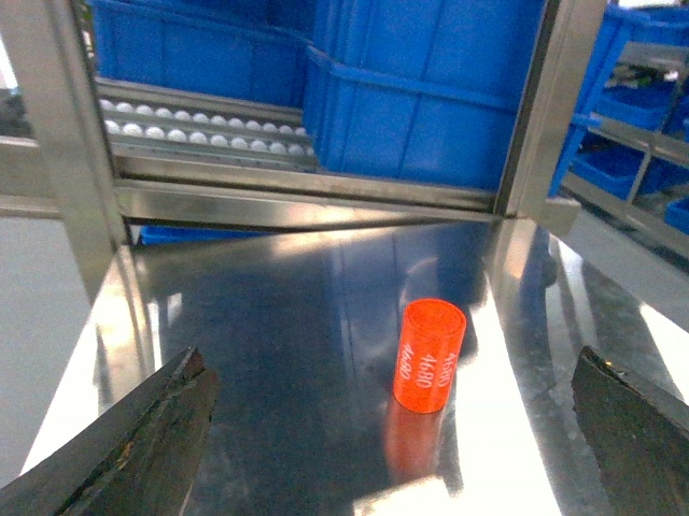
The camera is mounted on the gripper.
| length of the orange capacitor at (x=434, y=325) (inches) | 4 |
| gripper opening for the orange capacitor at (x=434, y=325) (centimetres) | 5 |
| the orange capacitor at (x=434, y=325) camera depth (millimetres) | 331 |
